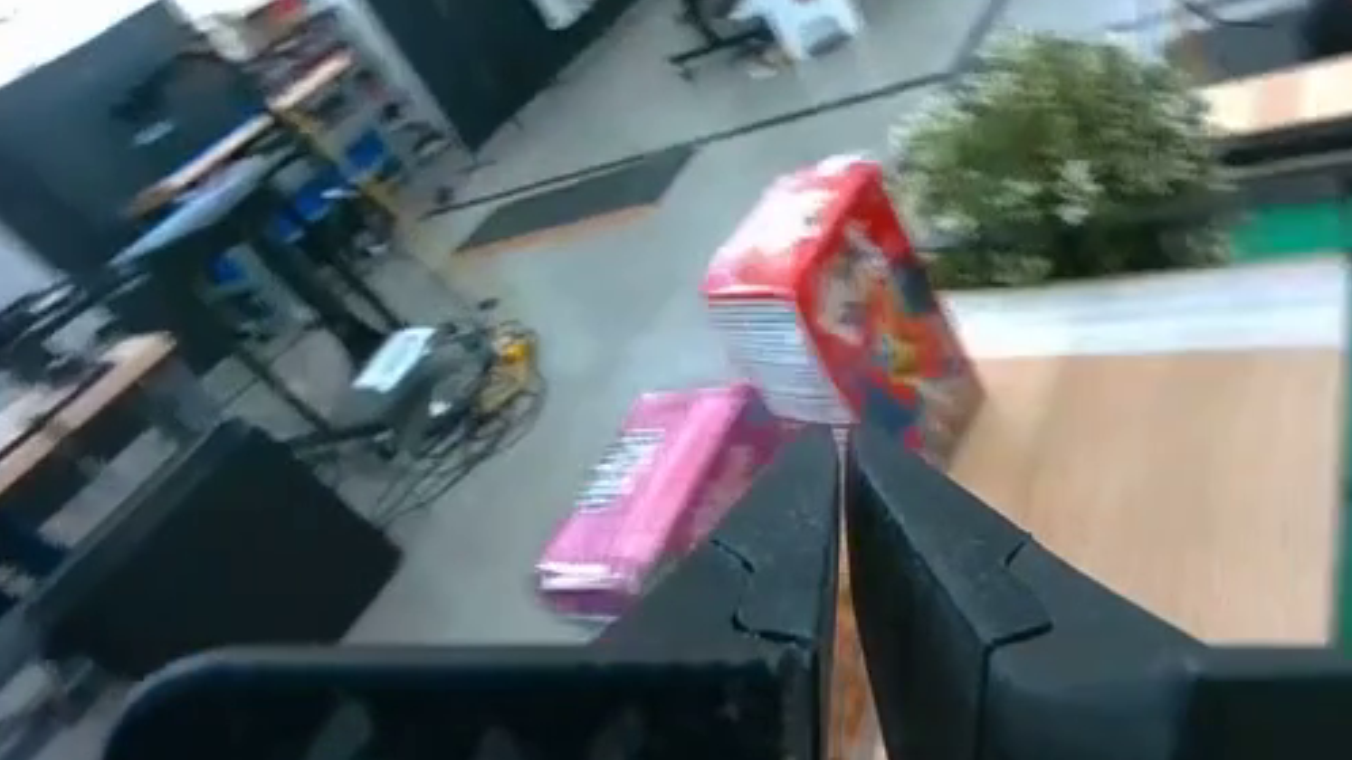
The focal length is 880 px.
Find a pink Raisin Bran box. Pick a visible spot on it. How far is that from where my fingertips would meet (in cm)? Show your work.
Where the fingertips would meet: pixel (841, 463), depth ~ 11.0 cm
Pink Raisin Bran box: pixel (688, 454), depth ~ 23.5 cm
Ahead = object depth - fingertip depth = 23.5 - 11.0 = 12.5 cm
Right of the fingertips ~ -2.9 cm
Down from the fingertips ~ 2.0 cm
Distance = sqrt(ahead**2 + right**2 + down**2) = sqrt(12.5**2 + (-2.9)**2 + 2.0**2) = 13.0 cm
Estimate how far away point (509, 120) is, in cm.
494.3
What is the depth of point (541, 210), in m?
3.941
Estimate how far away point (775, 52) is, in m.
3.993
